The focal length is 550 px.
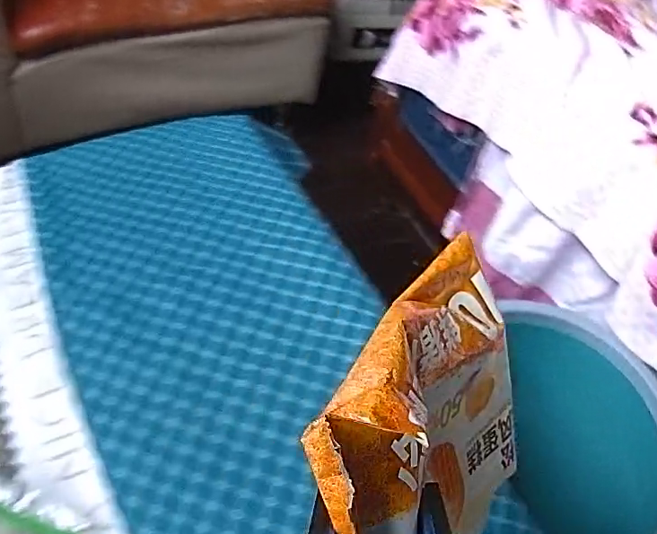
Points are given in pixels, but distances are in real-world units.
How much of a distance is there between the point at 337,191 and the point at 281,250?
2.883ft

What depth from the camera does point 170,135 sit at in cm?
43.0

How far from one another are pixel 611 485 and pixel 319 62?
1013 millimetres

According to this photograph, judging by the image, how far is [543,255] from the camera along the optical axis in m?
0.569

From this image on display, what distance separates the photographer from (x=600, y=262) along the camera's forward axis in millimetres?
501

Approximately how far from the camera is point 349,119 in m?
1.424

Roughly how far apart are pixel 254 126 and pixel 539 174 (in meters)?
0.291

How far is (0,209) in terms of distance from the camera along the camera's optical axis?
0.353m

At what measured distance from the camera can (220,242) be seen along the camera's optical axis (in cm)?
35.1

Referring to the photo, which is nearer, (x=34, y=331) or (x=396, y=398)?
(x=396, y=398)

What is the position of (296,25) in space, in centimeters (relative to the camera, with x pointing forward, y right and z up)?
(105.4, -7.1, 49.6)

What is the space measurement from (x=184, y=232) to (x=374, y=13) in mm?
1234

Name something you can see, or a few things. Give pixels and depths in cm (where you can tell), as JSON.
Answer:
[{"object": "bin", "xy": [588, 448], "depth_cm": 44.5}, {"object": "table", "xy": [175, 322], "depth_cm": 30.3}, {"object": "sofa", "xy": [121, 26], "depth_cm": 89.7}, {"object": "orange snack bag", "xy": [435, 403]}]

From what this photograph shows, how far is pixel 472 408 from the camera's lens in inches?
5.76

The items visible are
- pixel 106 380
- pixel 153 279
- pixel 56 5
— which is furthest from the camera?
pixel 56 5

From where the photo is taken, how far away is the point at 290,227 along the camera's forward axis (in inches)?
14.48

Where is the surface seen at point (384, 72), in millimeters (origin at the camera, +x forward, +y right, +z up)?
(794, 78, 295)

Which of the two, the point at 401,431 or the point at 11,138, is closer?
the point at 401,431
